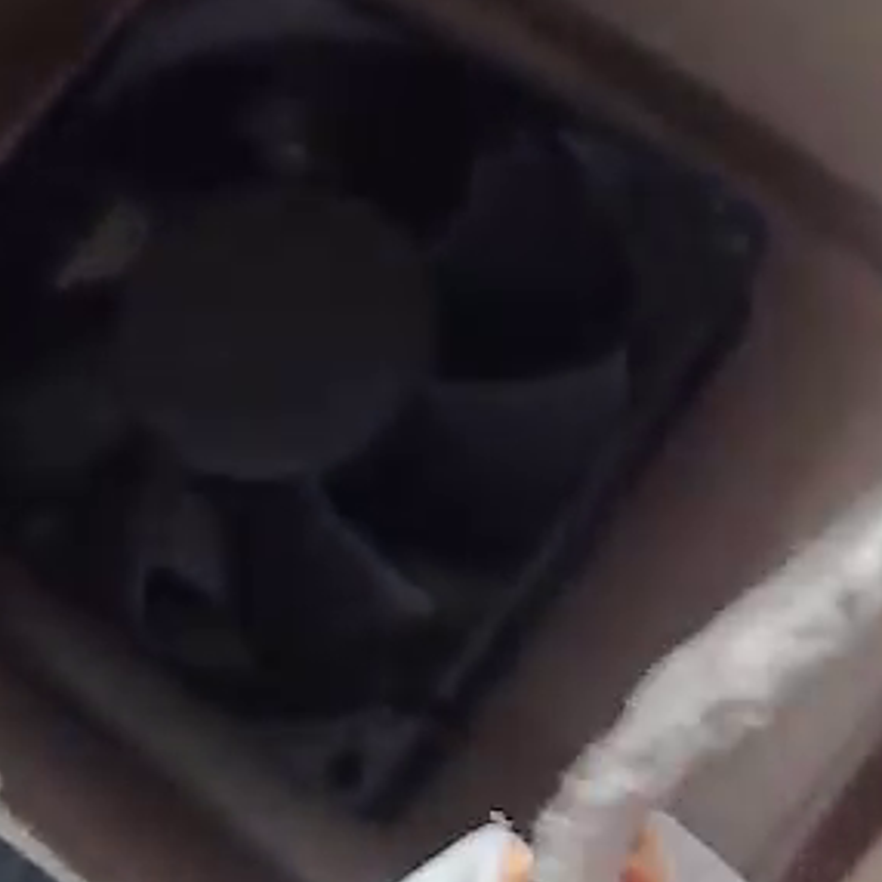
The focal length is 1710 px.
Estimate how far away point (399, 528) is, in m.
0.21
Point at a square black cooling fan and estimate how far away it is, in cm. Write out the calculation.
Pixel: (303, 340)
Endpoints: (106, 617), (491, 66)
Size in the image = sqrt((491 - 106)**2 + (617 - 66)**2) = 672 px
Physical size ~ 9.1 cm
Depth = focal length * physical size / size in the image = 1710 * 9.1 / 672 = 23.2 cm
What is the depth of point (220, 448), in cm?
21.5
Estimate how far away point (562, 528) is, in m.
0.21
